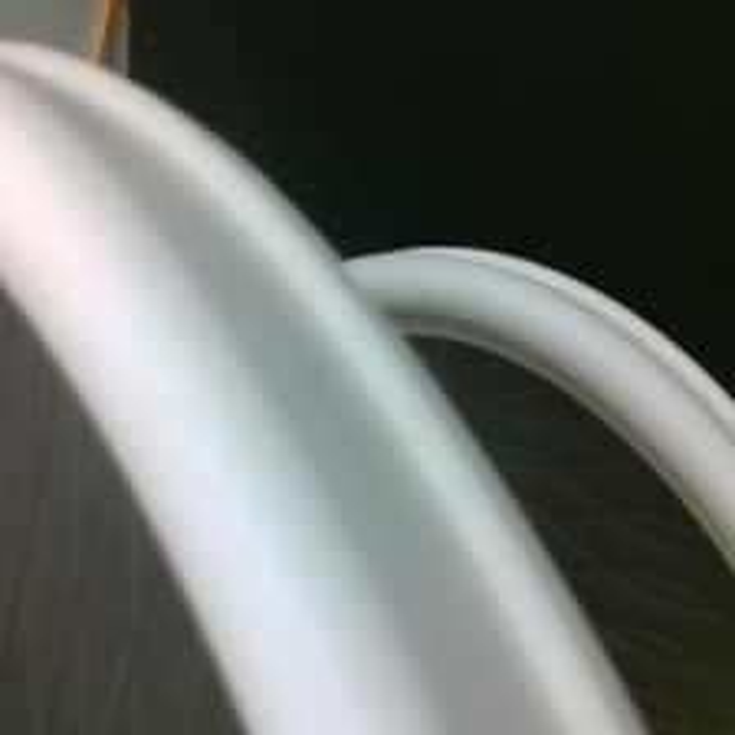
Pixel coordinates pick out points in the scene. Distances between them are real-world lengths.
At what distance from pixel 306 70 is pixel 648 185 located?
0.130 metres

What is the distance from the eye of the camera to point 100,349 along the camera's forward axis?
0.065 m

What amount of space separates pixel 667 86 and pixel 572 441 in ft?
0.236

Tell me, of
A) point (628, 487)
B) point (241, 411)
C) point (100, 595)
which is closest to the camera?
point (241, 411)

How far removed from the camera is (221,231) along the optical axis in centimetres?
7.5

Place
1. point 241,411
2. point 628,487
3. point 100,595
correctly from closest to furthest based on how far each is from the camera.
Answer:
point 241,411 → point 100,595 → point 628,487

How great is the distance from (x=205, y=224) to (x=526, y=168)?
0.618 feet

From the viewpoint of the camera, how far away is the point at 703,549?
7.92 inches

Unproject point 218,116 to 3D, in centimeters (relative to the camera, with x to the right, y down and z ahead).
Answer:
(-6.4, -6.7, 32.3)

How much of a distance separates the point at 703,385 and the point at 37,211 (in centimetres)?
17.6

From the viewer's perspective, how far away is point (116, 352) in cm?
6.4

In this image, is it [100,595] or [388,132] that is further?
[388,132]

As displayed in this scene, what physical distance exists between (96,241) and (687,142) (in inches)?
7.59

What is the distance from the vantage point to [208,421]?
6.1 centimetres

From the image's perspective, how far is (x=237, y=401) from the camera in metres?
0.061

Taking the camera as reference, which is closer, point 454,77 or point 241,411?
point 241,411

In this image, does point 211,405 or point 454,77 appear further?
point 454,77

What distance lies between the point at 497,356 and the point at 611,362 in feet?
0.111

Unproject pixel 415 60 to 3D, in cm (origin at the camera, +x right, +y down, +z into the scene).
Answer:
(1.2, -6.9, 27.3)

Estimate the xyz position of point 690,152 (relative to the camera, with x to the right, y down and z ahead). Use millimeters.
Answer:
(86, -40, 223)

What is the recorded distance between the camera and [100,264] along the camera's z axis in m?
0.067

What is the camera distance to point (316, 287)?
0.072 metres

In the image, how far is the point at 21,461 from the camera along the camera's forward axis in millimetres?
92
